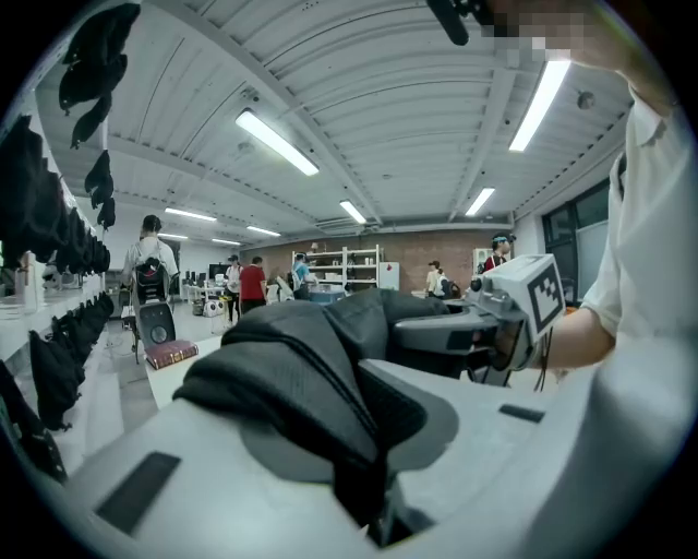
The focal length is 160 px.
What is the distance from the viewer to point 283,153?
5.012 feet

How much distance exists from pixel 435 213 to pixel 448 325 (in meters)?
4.89

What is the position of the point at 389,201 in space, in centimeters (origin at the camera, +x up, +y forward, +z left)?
(179.4, 353.6, -97.6)

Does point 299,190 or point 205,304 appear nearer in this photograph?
point 299,190

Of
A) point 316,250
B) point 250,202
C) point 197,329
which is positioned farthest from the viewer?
point 316,250

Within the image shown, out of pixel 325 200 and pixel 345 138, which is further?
pixel 325 200

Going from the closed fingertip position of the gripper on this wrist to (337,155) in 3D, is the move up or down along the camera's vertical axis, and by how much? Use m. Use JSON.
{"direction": "up", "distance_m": 1.766}

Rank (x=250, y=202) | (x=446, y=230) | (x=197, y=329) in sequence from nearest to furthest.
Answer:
(x=197, y=329)
(x=250, y=202)
(x=446, y=230)

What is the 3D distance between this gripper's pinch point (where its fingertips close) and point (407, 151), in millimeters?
2738

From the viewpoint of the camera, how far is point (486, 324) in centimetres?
12.9

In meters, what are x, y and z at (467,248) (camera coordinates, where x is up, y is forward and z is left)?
(0.858, 4.005, -3.380)

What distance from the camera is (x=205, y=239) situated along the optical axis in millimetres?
4469

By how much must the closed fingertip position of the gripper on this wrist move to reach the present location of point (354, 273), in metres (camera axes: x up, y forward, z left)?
(0.206, 4.672, -0.203)

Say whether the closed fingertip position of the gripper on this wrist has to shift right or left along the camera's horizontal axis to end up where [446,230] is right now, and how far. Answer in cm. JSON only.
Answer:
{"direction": "right", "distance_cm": 282.2}

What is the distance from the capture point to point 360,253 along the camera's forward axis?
4.65 metres

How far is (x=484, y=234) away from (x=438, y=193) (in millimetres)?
2217

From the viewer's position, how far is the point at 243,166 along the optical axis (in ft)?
6.88

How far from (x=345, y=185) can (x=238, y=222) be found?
3.55 meters

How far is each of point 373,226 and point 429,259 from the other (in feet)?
6.10

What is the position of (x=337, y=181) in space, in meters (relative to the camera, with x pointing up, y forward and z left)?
(1.818, 2.811, 0.191)

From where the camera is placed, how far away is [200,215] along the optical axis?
2839 mm

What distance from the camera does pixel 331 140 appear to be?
5.786 feet

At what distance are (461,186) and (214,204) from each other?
5422mm

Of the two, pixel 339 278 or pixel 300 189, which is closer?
pixel 300 189

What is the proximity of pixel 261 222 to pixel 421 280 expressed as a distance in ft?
16.88

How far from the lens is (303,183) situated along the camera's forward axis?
2.85 meters

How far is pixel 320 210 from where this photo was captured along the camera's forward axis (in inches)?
162.86
